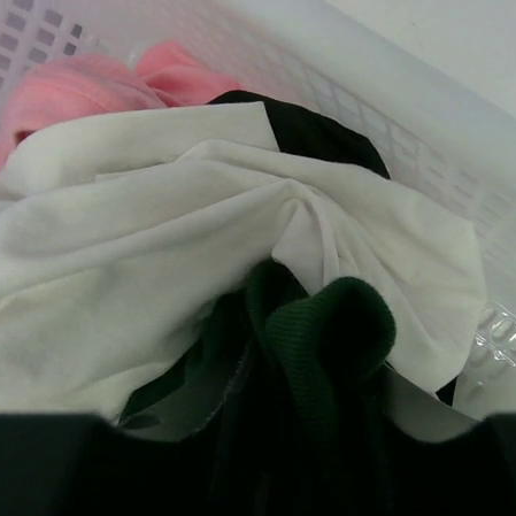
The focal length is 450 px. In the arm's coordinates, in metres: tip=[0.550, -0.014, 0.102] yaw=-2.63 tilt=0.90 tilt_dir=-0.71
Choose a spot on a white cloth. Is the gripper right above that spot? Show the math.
White cloth: pixel (76, 293)
Where the gripper would land: (368, 312)
Offset right in the picture ~ -0.041 m
Offset up in the picture ~ 0.017 m
Picture right, in the arm's axes = (cos(yaw), sin(yaw)) = (cos(-2.63), sin(-2.63)) = (-0.872, -0.490)
Picture up, in the arm's axes = (-sin(yaw), cos(yaw)) = (0.490, -0.872)
Move = offset right * picture right + offset up * picture up = -0.041 * (-0.872, -0.490) + 0.017 * (0.490, -0.872) = (0.044, 0.005) m
New position = tip + move = (0.550, -0.014) + (0.044, 0.005) = (0.594, -0.009) m
Length of the move = sqrt(0.044**2 + 0.005**2) = 0.044 m
Lined up (within 0.02 m)? 0.044 >= 0.02, so no
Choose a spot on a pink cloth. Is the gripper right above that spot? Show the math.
Pink cloth: pixel (68, 89)
Where the gripper would land: (368, 312)
Offset right in the picture ~ -0.081 m
Offset up in the picture ~ 0.088 m
Picture right, in the arm's axes = (cos(yaw), sin(yaw)) = (cos(-2.63), sin(-2.63)) = (-0.872, -0.490)
Picture up, in the arm's axes = (-sin(yaw), cos(yaw)) = (0.490, -0.872)
Move = offset right * picture right + offset up * picture up = -0.081 * (-0.872, -0.490) + 0.088 * (0.490, -0.872) = (0.114, -0.037) m
New position = tip + move = (0.550, -0.014) + (0.114, -0.037) = (0.664, -0.051) m
Length of the move = sqrt(0.114**2 + (-0.037)**2) = 0.120 m
Lined up (within 0.02 m)? 0.120 >= 0.02, so no
